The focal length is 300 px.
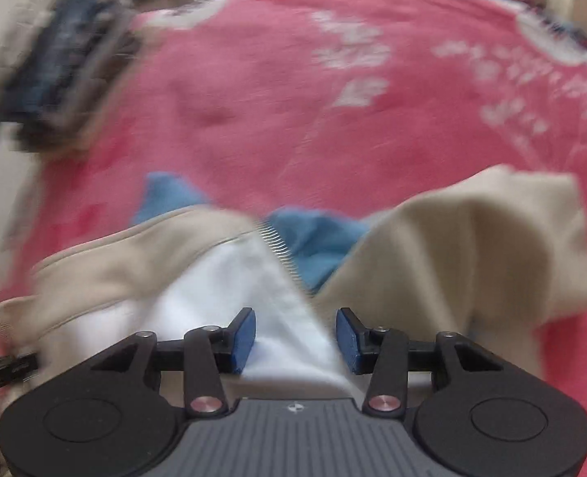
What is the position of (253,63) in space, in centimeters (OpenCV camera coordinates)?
(-4.5, -19.4, 29.5)

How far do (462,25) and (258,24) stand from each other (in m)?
0.252

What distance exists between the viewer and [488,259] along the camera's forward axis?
0.426ft

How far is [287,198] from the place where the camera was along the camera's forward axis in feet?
0.751

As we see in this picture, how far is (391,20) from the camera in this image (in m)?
0.262

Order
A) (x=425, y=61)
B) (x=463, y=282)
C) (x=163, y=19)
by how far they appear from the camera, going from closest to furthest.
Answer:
(x=463, y=282), (x=425, y=61), (x=163, y=19)

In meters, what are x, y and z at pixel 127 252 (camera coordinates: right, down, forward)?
(-0.126, 0.010, 0.207)

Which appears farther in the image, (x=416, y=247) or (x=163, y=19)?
(x=163, y=19)

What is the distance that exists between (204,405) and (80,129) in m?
0.428

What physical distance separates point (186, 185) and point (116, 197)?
0.104 metres

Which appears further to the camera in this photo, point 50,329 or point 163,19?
point 163,19

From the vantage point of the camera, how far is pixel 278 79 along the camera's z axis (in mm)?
274

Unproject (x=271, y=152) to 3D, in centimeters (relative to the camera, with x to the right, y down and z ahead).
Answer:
(-1.8, -7.2, 24.7)

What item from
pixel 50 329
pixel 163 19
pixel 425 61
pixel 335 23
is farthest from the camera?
pixel 163 19

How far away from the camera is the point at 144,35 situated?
365 mm

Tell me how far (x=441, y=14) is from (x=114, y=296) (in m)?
0.429

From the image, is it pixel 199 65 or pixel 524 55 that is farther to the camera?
pixel 199 65

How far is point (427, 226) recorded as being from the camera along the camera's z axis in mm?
132

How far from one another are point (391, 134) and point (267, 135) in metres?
0.105

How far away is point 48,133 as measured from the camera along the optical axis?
29.9 centimetres

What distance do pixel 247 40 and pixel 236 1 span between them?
156 mm

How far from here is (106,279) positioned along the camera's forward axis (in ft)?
0.638

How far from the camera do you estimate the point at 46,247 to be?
1.048 ft
